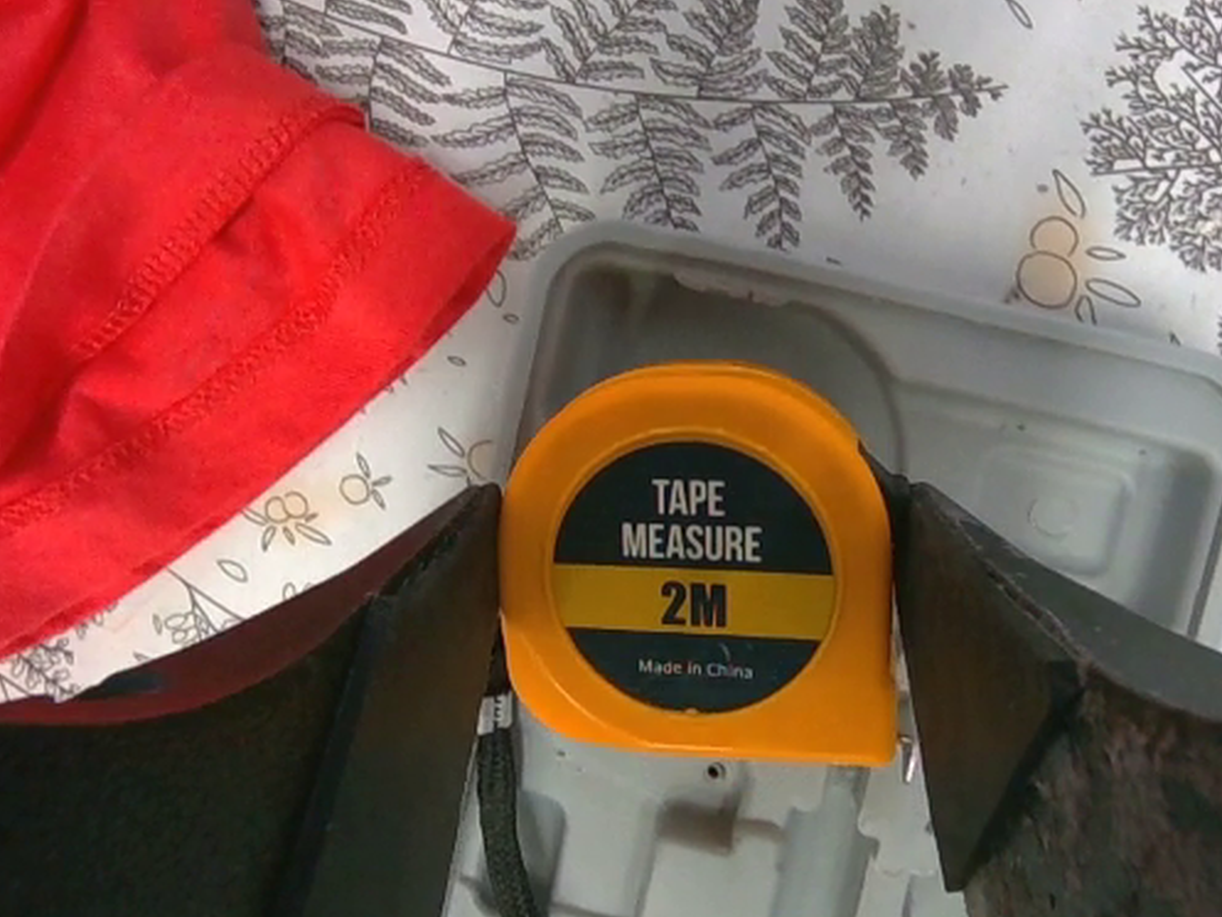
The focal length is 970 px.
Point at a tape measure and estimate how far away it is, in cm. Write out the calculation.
Pixel: (697, 524)
Opposite edges: (500, 564), (888, 564)
Size in the image = 888 - 500 = 388 px
True size ≈ 5.4 cm
Depth = focal length * true size / size in the image = 970 * 5.4 / 388 = 13.5 cm
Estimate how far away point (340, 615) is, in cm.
9.3
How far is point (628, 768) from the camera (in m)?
0.174
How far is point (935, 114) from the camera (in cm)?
17.2
